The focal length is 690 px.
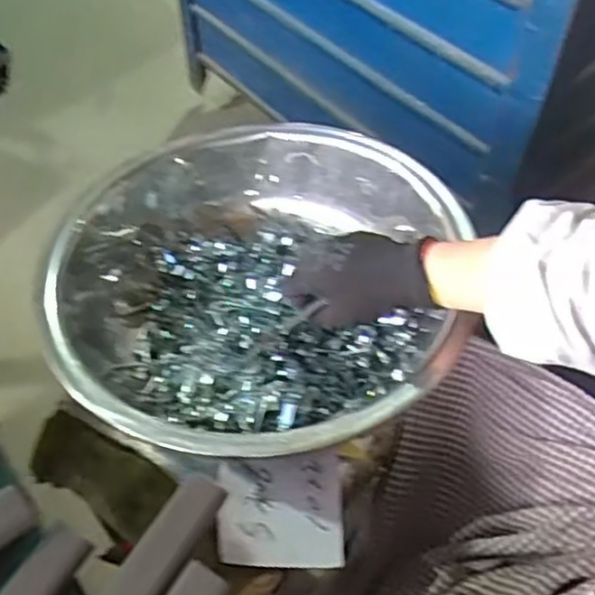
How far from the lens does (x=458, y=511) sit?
65.2 cm

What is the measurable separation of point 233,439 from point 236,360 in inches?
5.19

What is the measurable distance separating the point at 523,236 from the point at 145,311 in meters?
0.388

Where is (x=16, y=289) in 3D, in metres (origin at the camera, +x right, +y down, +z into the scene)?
(-0.603, -0.018, 1.461)

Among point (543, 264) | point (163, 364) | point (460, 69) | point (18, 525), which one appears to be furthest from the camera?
point (460, 69)

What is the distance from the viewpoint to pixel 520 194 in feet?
4.123

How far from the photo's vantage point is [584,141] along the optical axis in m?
1.238

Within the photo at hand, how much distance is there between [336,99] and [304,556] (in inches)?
40.32

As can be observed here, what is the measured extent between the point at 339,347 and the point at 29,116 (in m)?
1.723

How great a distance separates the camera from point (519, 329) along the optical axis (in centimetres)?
48.2

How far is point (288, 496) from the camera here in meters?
0.580

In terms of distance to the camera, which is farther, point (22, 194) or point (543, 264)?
point (22, 194)

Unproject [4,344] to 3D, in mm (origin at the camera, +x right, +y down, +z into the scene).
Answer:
(-597, 95, 1384)

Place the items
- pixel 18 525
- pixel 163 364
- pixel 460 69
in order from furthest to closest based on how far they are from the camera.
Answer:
1. pixel 460 69
2. pixel 163 364
3. pixel 18 525

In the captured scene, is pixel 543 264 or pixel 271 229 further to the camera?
pixel 271 229

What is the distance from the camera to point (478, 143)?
111.7 centimetres

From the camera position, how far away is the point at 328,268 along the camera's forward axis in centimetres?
56.8

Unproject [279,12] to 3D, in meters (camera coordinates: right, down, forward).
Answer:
(-0.038, -0.581, 1.383)

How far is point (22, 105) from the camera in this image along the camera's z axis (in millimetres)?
2017

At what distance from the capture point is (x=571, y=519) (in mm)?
527

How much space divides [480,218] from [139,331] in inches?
29.52

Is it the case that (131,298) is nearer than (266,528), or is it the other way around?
(266,528)

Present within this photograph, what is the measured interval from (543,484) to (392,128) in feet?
2.780
